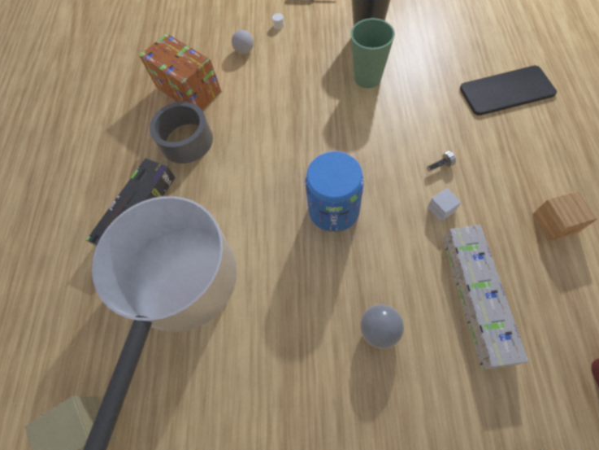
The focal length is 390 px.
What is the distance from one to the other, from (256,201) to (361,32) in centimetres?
34.5

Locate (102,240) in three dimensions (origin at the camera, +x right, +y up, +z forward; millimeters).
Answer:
(-261, -20, 526)

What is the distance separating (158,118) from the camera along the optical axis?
0.668m

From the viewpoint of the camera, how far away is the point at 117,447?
504mm

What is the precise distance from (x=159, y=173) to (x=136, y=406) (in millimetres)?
341

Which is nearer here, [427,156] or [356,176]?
[356,176]

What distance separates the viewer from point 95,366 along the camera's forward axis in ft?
1.800

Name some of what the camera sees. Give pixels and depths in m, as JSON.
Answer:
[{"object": "pot", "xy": [155, 282], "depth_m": 0.589}, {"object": "cube", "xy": [444, 204], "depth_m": 0.579}, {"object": "box", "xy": [181, 72], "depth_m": 0.666}]

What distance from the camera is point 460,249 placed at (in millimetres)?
540

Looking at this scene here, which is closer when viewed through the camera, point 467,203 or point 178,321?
point 178,321

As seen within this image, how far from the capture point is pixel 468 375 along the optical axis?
1.663 feet

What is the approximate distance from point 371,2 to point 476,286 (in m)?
0.505

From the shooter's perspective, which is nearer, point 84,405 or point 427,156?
point 84,405

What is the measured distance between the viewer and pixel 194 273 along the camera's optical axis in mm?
591

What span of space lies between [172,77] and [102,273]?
34.5cm

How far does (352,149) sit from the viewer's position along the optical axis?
2.194ft

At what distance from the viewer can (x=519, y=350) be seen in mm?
480

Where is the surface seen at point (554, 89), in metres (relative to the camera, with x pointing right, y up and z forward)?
(0.448, 0.239, 0.681)
